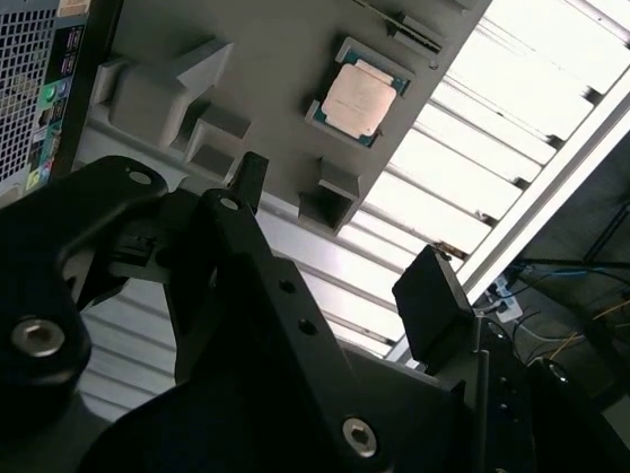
Straight-line distance, pixel [96, 339] to pixel [294, 350] in inches? Answer in JSON. Answer: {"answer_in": 18.0}
Which would the camera see as farther away: pixel [154, 291] or pixel [163, 195]? Answer in JSON. Answer: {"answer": "pixel [154, 291]"}
Nearer to camera: pixel [437, 77], or pixel [96, 339]? Answer in JSON. Answer: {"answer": "pixel [437, 77]"}
Camera distance of pixel [505, 203] in inches? Answer in JSON. Answer: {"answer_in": 14.7}
I want to know how far pixel [514, 138] is from the camera. (Unit: inches) Answer in JSON. Answer: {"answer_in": 13.6}
